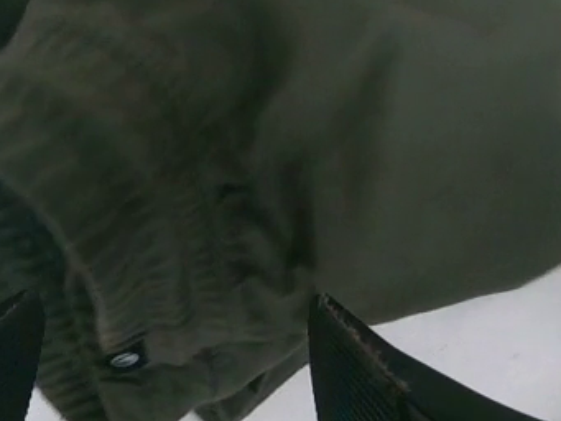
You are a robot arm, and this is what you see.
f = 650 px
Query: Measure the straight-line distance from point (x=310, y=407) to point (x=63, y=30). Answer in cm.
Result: The direct distance between point (x=310, y=407) and point (x=63, y=30) works out to 24.3 cm.
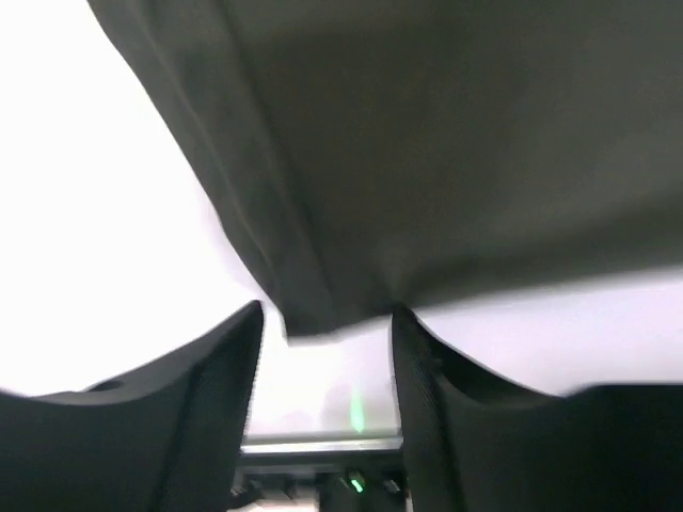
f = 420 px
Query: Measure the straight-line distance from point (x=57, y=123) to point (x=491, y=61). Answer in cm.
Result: The direct distance between point (x=57, y=123) and point (x=491, y=61) works out to 11.3 cm.
